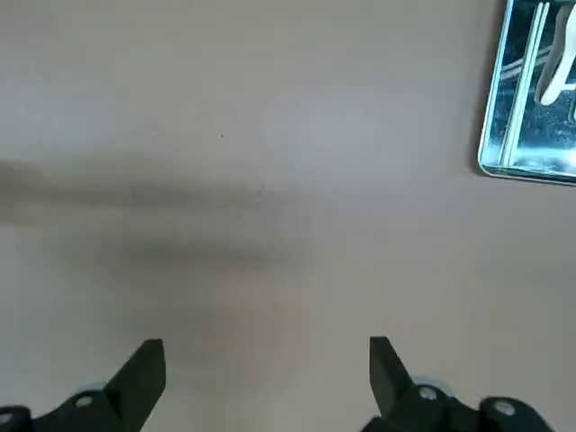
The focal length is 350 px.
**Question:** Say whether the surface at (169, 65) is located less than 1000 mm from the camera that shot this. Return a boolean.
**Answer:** true

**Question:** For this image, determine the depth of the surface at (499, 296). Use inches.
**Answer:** Maybe 21.8 in.

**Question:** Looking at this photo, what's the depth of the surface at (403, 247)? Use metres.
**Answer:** It's 0.543 m away.

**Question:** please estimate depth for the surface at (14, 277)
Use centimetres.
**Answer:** Depth: 55.5 cm.

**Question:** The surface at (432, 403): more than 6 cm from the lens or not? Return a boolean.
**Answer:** true

